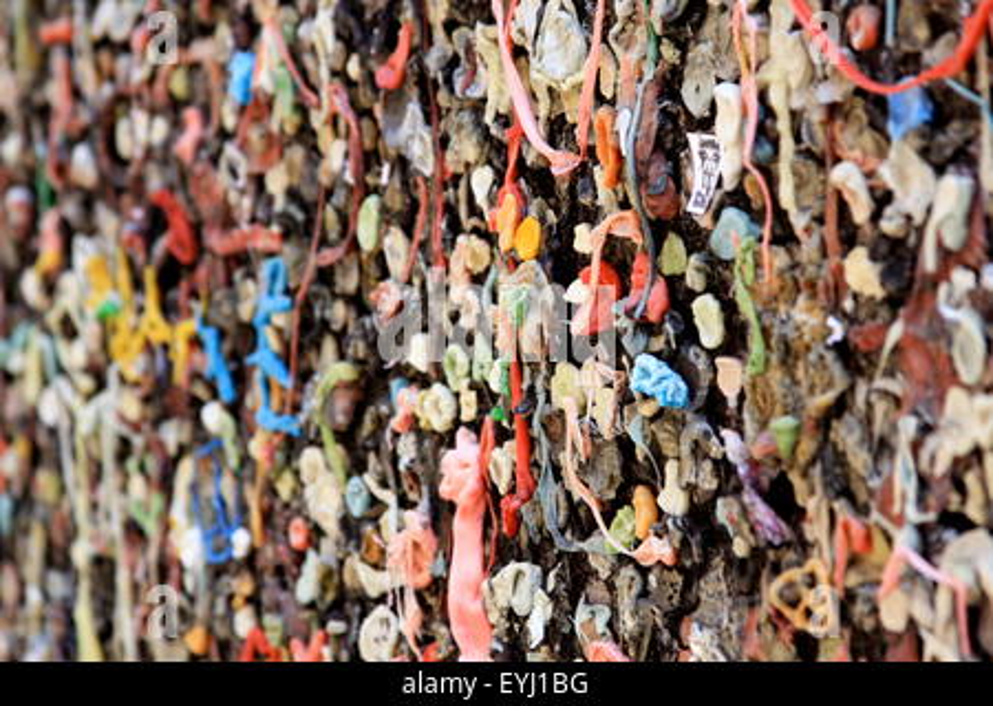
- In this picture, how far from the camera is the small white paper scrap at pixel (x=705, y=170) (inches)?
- I'd estimate 37.0 in.
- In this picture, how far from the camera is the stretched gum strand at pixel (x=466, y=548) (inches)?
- I'd estimate 42.0 in.
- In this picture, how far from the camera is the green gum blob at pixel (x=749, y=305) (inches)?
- I'd estimate 36.4 in.
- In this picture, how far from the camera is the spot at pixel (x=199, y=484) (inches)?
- I'd estimate 49.1 in.
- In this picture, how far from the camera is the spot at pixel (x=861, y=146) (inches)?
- I'd estimate 34.6 in.
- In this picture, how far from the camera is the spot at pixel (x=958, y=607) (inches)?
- I'd estimate 33.7 in.
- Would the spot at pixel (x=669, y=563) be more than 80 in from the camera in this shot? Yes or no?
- No.
